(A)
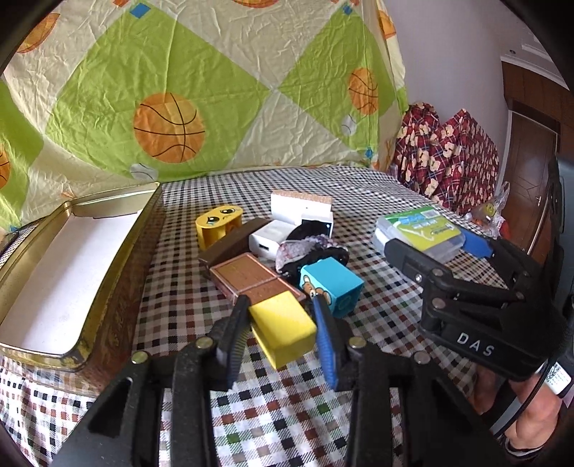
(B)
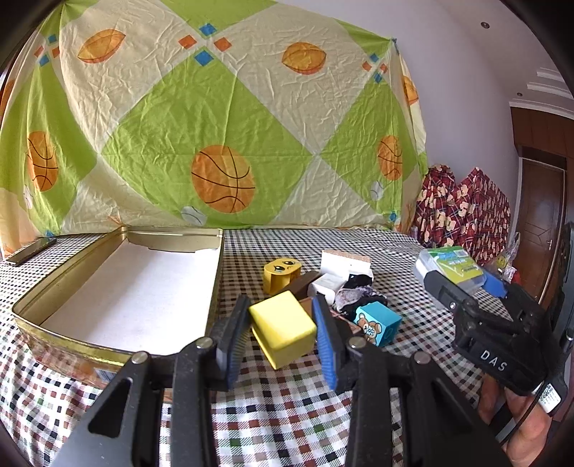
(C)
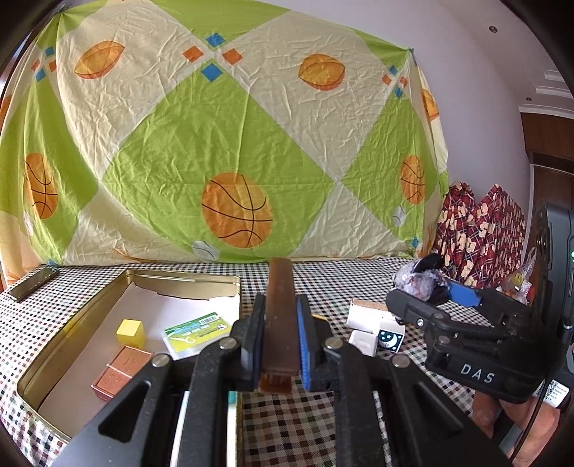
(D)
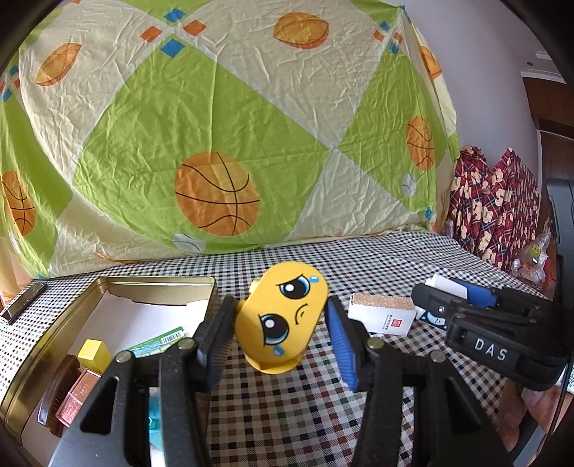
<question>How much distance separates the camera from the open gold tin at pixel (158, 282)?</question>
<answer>~25.7 cm.</answer>
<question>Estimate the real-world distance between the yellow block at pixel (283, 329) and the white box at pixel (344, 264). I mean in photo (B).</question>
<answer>~24.2 cm.</answer>
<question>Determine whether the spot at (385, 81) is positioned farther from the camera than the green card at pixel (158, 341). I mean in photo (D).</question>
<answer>Yes.</answer>
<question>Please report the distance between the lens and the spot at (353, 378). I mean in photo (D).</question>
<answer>~6.4 cm.</answer>
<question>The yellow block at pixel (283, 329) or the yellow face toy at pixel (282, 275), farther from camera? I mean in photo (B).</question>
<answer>The yellow face toy.</answer>
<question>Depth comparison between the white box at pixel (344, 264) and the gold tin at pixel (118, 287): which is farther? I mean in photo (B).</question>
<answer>The white box.</answer>
